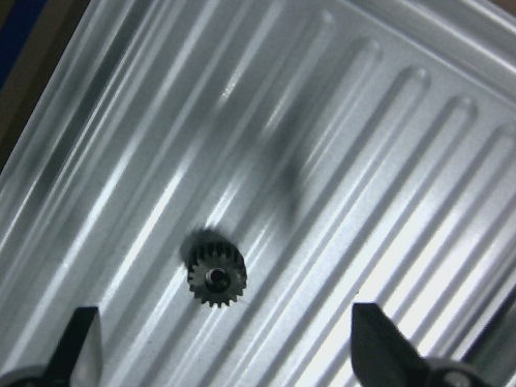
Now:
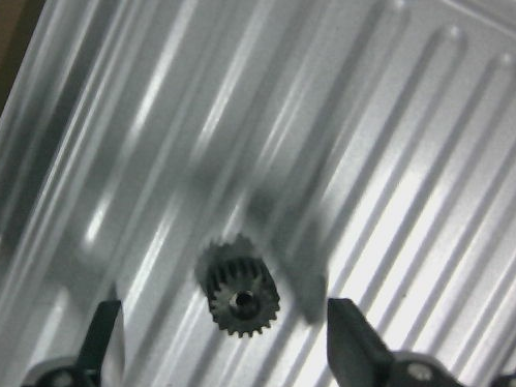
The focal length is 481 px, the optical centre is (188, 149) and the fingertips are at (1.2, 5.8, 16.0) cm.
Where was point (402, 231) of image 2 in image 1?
[361, 236]
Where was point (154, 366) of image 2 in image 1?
[138, 324]
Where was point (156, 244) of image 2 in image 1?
[151, 222]
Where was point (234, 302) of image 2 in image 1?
[209, 276]
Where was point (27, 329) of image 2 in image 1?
[38, 279]
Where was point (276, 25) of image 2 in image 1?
[268, 51]
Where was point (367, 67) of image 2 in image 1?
[342, 94]
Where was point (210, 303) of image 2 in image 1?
[189, 275]
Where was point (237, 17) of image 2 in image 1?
[236, 42]
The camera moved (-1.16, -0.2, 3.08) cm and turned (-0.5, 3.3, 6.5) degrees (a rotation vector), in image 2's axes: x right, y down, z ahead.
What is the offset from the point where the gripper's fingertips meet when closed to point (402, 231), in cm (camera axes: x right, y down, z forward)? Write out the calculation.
In image 1: (361, 236)
Lens distortion: small
With the camera's turn undone = (361, 236) rotated by (0.5, -3.3, -6.5) degrees = (338, 212)
Shift in x = 338 - 402 = -64 px
Pixels from centre = 338 - 188 = 150 px
Depth = (focal length * move right - pixels from centre * move ahead) / shift = (481 * (-1.16) - 150 * 3.08) / (-64) = (-557.96 - 462) / (-64) = -1019.96 / (-64) = 15.9 cm
Right of the camera = (x - centre x) * depth / focal length = (402 - 188) * 15.9 / 481 = 7.1 cm
Down from the camera = (y - centre y) * depth / focal length = (231 - 149) * 15.9 / 481 = 2.7 cm
From the fingertips = (right, down, depth) - fingertips = (7.1, 2.7, 15.9) - (1.2, 5.8, 16.0) = (5.9, -3.1, -0.1) cm
Is that point where the fingertips would close? no
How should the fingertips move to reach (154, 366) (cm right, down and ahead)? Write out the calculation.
In image 1: (138, 324)
Lens distortion: small
With the camera's turn undone = (138, 324) rotated by (0.5, -3.3, -6.5) degrees = (130, 327)
Shift in y = 327 - 366 = -39 px
Pixels from centre = 327 - 149 = 178 px
Depth = (focal length * move down - pixels from centre * move ahead) / shift = (481 * (-0.2) - 178 * 3.08) / (-39) = (-96.2 - 548.24) / (-39) = -644.44 / (-39) = 16.5 cm
Right of the camera = (x - centre x) * depth / focal length = (154 - 188) * 16.5 / 481 = -1.2 cm
Down from the camera = (y - centre y) * depth / focal length = (366 - 149) * 16.5 / 481 = 7.4 cm
From the fingertips = (right, down, depth) - fingertips = (-1.2, 7.4, 16.5) - (1.2, 5.8, 16.0) = (-2.4, 1.6, 0.5) cm
Is that point where the fingertips would close? maybe
